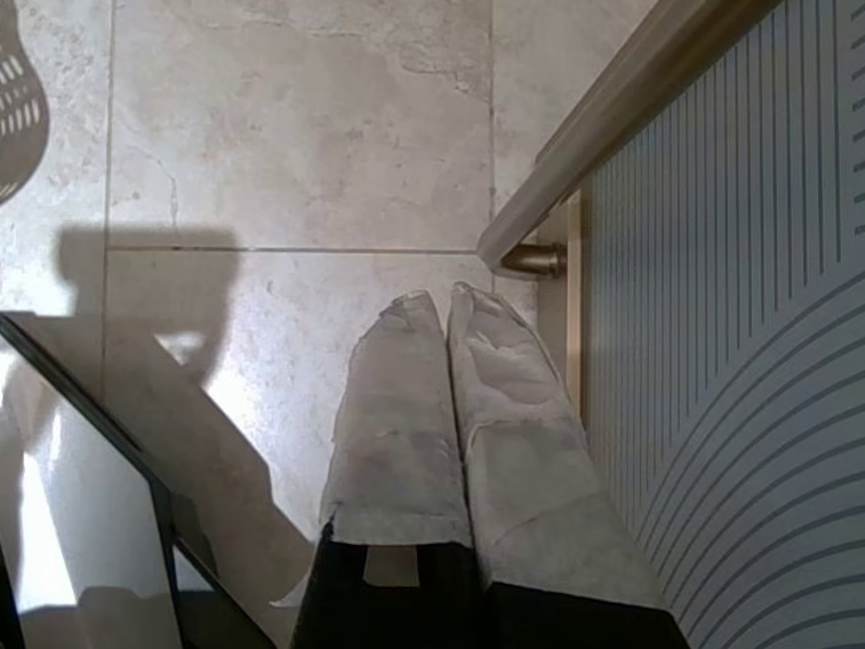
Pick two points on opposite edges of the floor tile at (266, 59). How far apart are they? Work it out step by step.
Actual size: about 32.2 cm
Opposite edges: (116, 59), (488, 59)
Size in the image = 488 - 116 = 372 px
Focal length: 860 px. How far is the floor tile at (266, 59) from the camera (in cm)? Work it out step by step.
Distance = focal length * actual size / size in the image = 860 * 32.2 / 372 = 74.4 cm
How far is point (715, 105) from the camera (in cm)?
41.6
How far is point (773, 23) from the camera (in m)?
0.358
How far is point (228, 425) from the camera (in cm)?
72.0
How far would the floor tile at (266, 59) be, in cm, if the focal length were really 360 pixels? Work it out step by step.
Distance = focal length * actual size / size in the image = 360 * 32.2 / 372 = 31.2 cm
